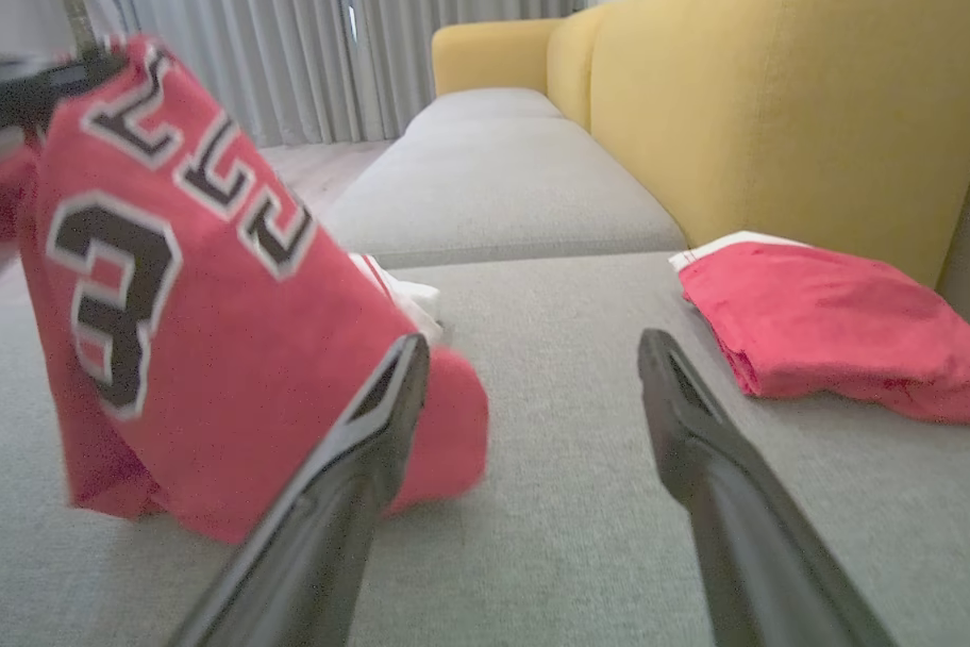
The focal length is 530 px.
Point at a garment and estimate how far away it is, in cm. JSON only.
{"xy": [220, 326], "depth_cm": 18.0}
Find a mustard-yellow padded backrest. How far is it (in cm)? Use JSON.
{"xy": [797, 65], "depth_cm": 56.1}
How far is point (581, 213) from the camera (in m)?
0.720
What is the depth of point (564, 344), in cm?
35.2
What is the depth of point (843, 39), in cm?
54.5
